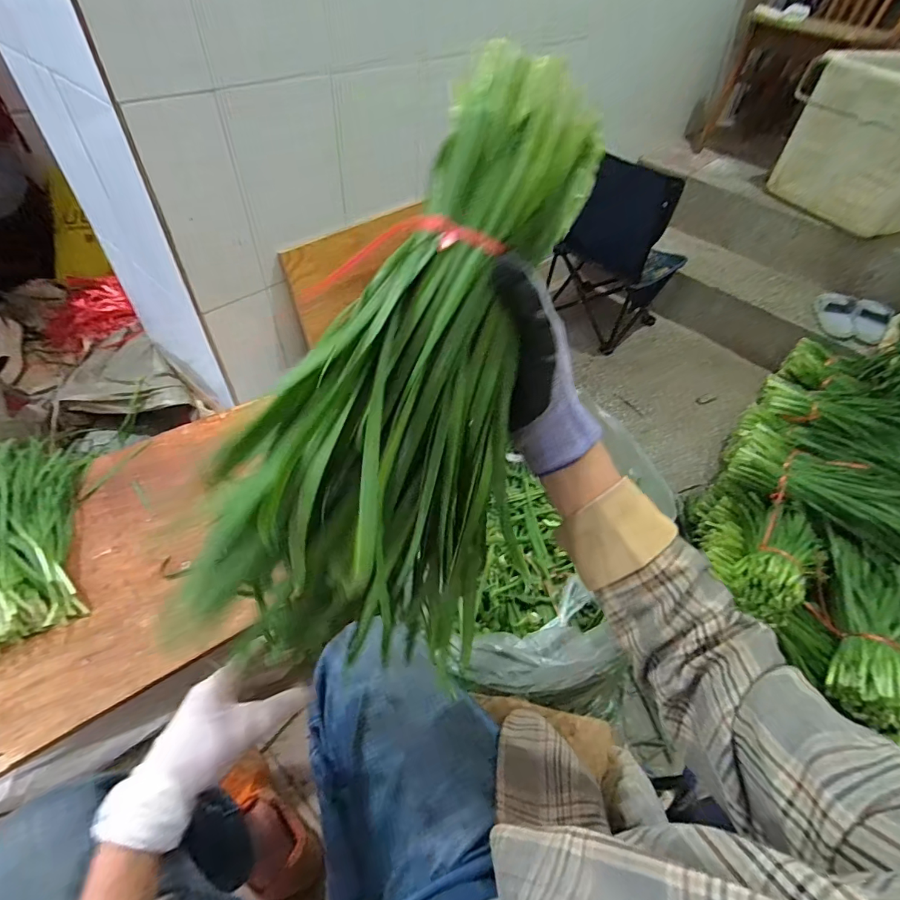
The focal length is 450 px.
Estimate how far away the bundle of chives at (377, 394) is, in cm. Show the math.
Opposite edges: (486, 46), (322, 648)
Actual span ≈ 39.9 cm
Span in the image = √((486 - 322)² + (648 - 46)²) = 624 px
Distance = focal length · actual span / span in the image = 450 · 39.9 / 624 = 28.8 cm
